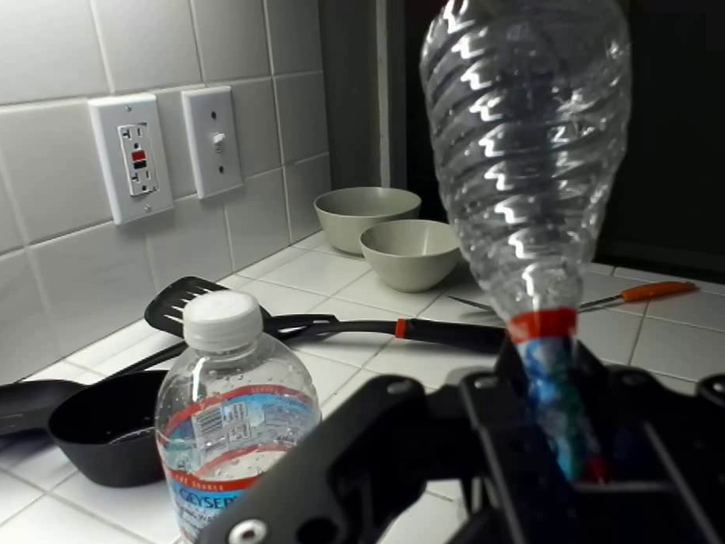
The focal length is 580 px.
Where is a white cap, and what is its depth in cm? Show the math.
Pixel: (222, 316)
Edge pixels: (183, 321), (262, 321)
Size in the image = 262 − 183 = 79 px
Real size ≈ 2.8 cm
Depth = focal length × real size ÷ size in the image = 580 × 2.8 ÷ 79 = 20.6 cm
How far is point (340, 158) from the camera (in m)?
0.92
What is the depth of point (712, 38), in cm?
175.3
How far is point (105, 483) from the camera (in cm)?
40.7
